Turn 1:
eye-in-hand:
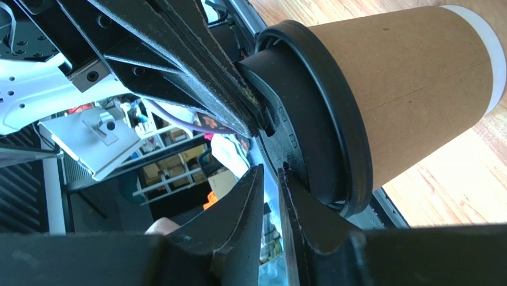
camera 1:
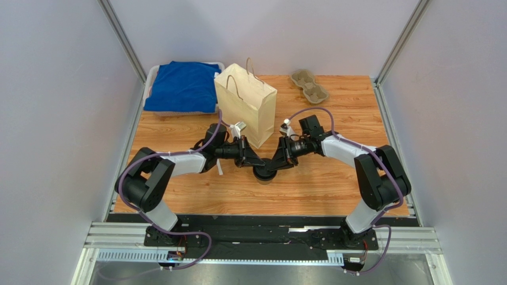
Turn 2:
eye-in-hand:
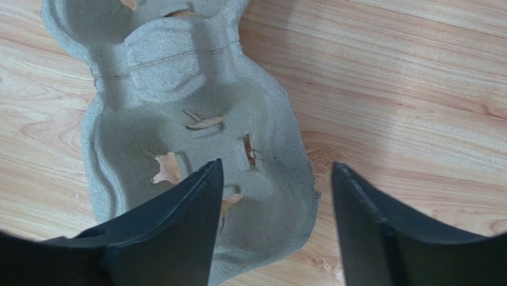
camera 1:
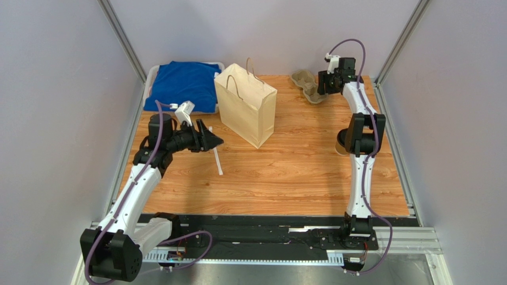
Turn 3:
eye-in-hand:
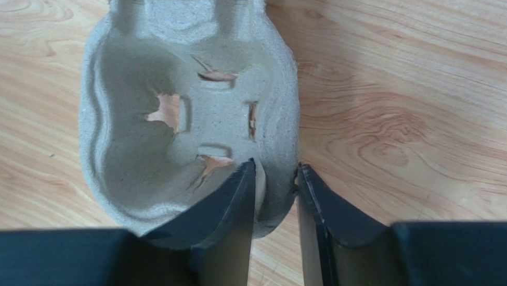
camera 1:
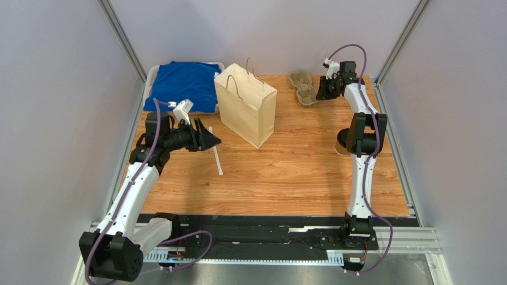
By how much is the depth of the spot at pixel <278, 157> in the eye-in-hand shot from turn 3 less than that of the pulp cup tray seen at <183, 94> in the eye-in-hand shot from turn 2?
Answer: 0.025 m.
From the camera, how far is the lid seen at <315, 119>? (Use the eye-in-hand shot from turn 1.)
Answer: 0.111 m.
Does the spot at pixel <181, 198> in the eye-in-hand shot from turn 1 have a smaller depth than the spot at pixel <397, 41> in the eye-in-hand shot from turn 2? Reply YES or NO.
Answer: NO.
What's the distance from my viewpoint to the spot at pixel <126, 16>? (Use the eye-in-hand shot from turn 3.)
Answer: 0.147 m.
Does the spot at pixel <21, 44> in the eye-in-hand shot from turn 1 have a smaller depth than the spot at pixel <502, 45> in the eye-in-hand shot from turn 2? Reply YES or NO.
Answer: NO.
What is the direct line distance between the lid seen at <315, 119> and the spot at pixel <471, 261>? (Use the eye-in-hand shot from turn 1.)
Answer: 0.082 m.
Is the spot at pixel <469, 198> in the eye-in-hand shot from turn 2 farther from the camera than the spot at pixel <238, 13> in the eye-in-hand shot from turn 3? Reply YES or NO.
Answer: YES.
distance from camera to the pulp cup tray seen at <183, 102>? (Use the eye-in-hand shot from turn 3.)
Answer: 0.175 m.
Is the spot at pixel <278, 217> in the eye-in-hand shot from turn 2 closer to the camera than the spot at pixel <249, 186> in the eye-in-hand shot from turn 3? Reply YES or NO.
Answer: NO.
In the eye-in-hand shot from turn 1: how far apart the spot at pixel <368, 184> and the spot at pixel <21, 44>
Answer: 0.262 m.
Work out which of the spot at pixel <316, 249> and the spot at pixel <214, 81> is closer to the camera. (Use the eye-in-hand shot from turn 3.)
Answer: The spot at pixel <316, 249>.
